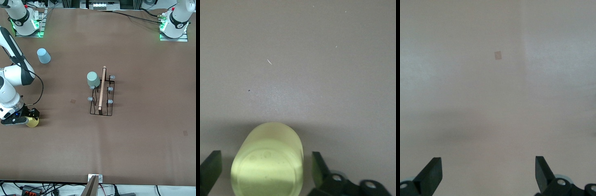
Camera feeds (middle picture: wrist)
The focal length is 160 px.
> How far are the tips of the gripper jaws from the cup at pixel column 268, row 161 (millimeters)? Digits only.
48
